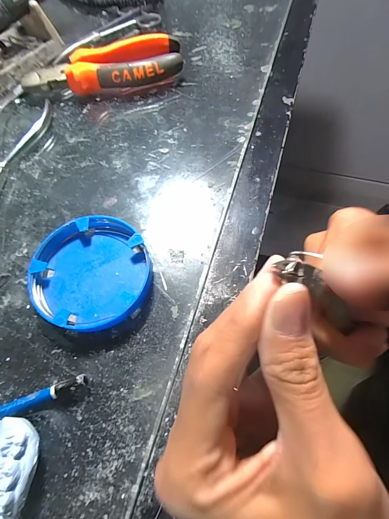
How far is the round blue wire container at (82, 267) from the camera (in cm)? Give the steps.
Opposite edges: (27, 274), (152, 273)
Actual size across the line of sight ≈ 8.7 cm
Size in pixels = √((152 - 27)² + (274 - 273)²) = 125 px
Focal length ≈ 270 px
Distance = focal length · actual size / size in pixels = 270 · 8.7 / 125 = 18.8 cm
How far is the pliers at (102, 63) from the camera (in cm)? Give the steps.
Opposite edges: (24, 90), (181, 54)
Actual size across the line of sight ≈ 15.9 cm
Size in pixels = √((181 - 24)² + (90 - 54)²) = 161 px
Distance = focal length · actual size / size in pixels = 270 · 15.9 / 161 = 26.7 cm
